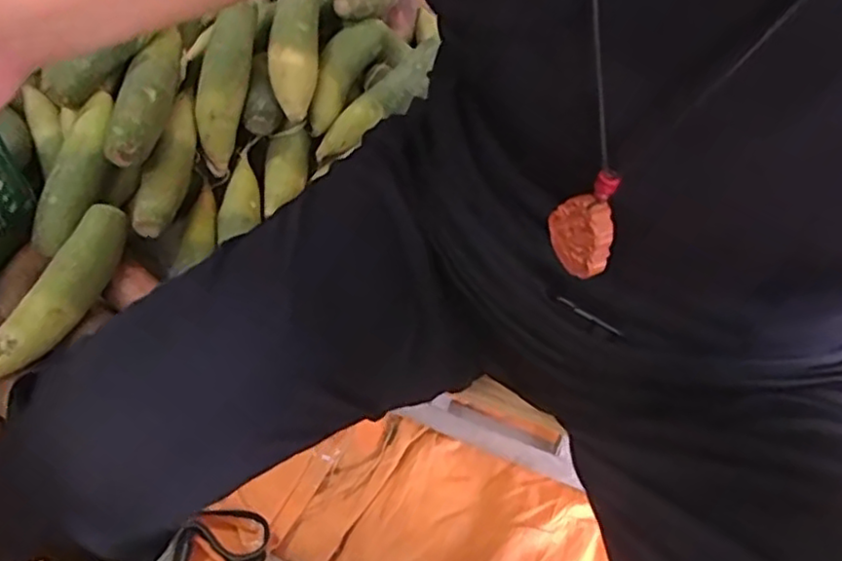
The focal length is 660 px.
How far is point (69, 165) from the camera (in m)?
0.735
